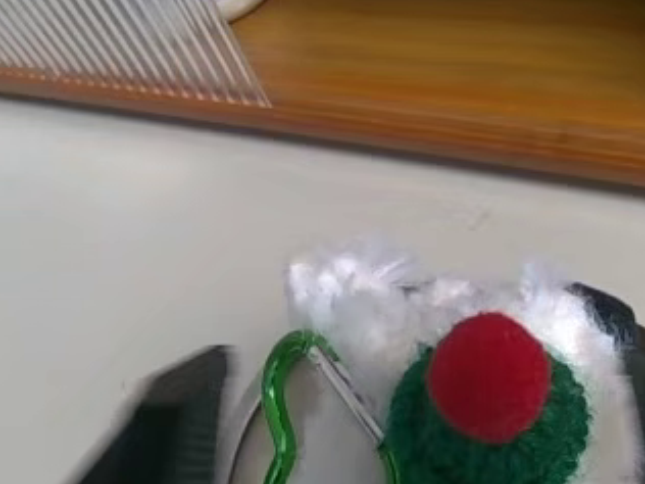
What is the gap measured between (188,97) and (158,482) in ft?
0.89

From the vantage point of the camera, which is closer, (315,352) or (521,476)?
(521,476)

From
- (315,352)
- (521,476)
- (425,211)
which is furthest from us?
(425,211)

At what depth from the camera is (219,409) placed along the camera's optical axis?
111 mm

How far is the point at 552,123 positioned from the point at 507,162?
0.77 inches

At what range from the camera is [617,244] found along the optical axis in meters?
0.24

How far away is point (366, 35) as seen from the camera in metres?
0.31

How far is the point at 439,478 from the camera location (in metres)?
0.12

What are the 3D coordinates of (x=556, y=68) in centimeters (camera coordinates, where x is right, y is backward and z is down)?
(7.7, -26.9, -5.7)

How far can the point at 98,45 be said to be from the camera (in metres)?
0.34

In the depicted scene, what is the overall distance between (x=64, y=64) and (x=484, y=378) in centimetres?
30.0

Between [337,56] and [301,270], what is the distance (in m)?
0.16

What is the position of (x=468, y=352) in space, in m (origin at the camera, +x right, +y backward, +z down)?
(0.021, -0.115, 0.016)

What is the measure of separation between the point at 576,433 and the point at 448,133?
171 mm

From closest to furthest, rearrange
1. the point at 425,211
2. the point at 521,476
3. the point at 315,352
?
1. the point at 521,476
2. the point at 315,352
3. the point at 425,211

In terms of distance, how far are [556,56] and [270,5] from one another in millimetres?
126

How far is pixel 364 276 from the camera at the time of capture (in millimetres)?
154

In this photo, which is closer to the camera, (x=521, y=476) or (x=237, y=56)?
(x=521, y=476)

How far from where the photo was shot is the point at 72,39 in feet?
1.13

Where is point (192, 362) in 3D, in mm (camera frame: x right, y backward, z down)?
(-19, -116, 17)

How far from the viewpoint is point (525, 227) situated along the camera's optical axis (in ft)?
0.85

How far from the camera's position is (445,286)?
14.3 cm

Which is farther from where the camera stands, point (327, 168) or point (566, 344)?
point (327, 168)
